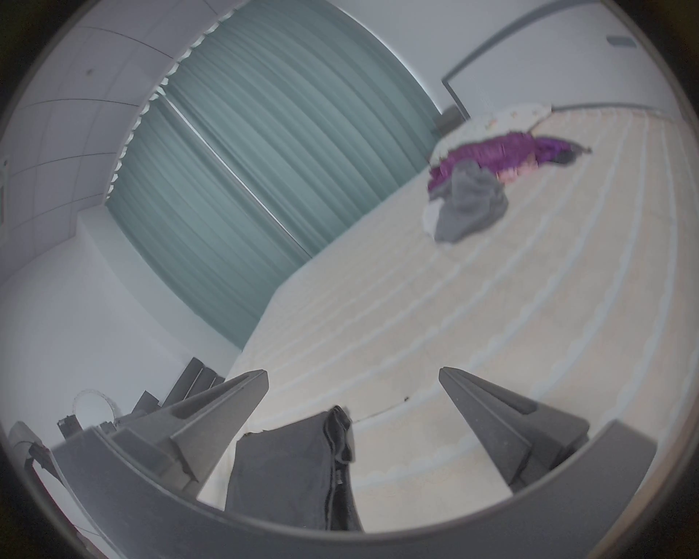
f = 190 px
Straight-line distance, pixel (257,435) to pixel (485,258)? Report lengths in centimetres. Approx. 53.3 centimetres.
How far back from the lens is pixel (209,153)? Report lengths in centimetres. Approx. 120.8 centimetres.
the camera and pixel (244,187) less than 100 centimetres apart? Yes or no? No.
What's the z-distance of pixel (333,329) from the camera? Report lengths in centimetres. Approx. 45.7 centimetres.
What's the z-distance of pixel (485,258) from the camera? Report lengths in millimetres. Approx. 281 millimetres.
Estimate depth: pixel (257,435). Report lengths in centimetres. Approx. 28.0 centimetres.
